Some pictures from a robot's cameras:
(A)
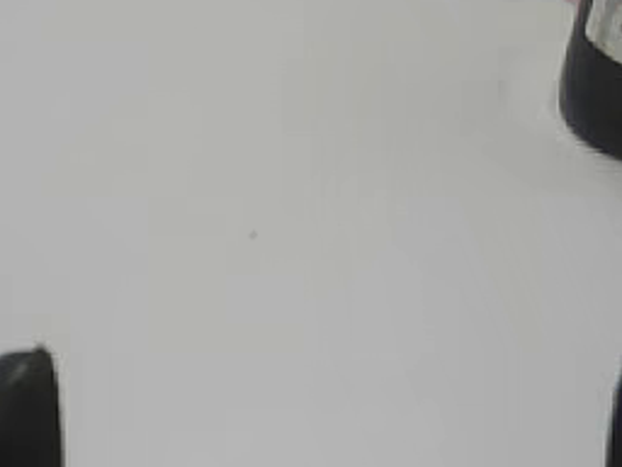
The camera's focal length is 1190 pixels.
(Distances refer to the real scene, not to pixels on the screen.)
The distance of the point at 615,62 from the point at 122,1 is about 21.4 centimetres.
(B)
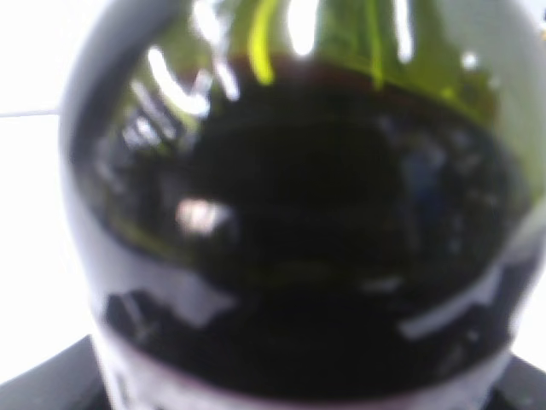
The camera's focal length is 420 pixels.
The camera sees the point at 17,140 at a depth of 32.3 centimetres.
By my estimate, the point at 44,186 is 27.7 centimetres from the camera.
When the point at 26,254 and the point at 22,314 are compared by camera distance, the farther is the point at 26,254.
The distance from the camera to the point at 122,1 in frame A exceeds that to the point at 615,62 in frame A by 9.3 centimetres.
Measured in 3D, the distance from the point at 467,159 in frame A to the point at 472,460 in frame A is 12.6 centimetres.
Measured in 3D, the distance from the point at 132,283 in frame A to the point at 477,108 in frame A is 15.5 centimetres.
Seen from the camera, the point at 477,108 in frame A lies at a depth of 47.3 centimetres.
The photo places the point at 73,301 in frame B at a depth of 20.4 centimetres.
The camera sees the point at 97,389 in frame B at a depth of 6.7 centimetres.
